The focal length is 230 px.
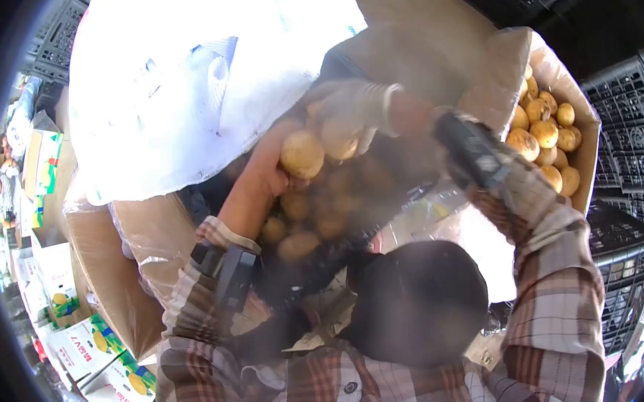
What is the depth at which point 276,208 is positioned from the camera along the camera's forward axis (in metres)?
0.49

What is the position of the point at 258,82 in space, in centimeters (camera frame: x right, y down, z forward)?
(-9.8, -17.6, 30.1)

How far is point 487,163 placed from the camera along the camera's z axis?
0.473ft

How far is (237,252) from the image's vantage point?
211 millimetres

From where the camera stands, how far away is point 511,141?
0.982 feet

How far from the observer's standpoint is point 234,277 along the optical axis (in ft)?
0.67

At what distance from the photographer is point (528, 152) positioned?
0.27 m

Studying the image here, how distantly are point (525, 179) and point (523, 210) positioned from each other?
30mm

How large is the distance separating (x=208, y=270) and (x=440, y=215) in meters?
0.31

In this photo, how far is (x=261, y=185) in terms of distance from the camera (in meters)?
0.28

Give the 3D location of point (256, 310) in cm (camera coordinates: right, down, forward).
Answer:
(-20.7, 33.1, 62.5)

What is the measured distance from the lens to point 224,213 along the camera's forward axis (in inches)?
10.27

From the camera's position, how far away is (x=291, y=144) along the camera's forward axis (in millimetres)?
293

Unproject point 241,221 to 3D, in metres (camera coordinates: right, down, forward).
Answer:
(-0.097, 0.024, 0.261)
